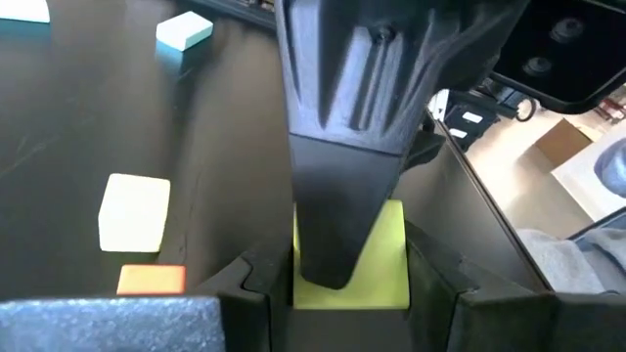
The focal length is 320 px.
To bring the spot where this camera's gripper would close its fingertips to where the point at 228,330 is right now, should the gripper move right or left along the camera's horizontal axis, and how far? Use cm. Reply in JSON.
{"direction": "left", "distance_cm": 2.1}

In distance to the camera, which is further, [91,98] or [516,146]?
[516,146]

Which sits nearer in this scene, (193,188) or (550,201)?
(193,188)

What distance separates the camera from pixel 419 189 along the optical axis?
33.2cm

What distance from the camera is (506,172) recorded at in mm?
2656

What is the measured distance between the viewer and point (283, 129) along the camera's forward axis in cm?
30.2

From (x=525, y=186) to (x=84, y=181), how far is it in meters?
3.098

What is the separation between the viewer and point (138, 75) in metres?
0.268

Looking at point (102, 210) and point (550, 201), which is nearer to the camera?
point (102, 210)

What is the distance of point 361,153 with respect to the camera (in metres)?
0.065

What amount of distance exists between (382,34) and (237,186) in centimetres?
18.9

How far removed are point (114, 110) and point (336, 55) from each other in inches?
9.01

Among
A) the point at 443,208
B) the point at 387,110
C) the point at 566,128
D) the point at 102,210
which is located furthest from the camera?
the point at 566,128

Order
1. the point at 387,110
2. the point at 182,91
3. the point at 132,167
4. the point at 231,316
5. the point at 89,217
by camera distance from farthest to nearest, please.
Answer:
the point at 182,91 > the point at 132,167 > the point at 89,217 > the point at 387,110 > the point at 231,316

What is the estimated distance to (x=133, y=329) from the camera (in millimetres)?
35

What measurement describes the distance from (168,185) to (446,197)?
0.924ft

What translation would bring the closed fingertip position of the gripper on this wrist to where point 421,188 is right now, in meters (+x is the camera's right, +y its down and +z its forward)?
(0.102, -0.009, 0.226)

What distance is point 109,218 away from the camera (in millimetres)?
154

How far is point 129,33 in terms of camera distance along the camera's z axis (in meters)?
0.301

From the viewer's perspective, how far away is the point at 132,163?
20.9cm

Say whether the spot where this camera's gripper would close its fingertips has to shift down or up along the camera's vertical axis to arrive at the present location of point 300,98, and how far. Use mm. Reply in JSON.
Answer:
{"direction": "up", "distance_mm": 36}

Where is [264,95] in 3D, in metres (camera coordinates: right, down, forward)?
(-0.052, -0.086, 0.328)

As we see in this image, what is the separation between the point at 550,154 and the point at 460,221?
3674 mm

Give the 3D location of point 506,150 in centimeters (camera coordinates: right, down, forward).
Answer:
(181.0, -27.3, 298.2)

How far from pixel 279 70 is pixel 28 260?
29.6 centimetres

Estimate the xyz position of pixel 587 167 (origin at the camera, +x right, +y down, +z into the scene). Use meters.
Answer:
(2.440, -0.100, 2.808)

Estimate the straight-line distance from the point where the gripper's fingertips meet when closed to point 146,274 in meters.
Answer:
0.105
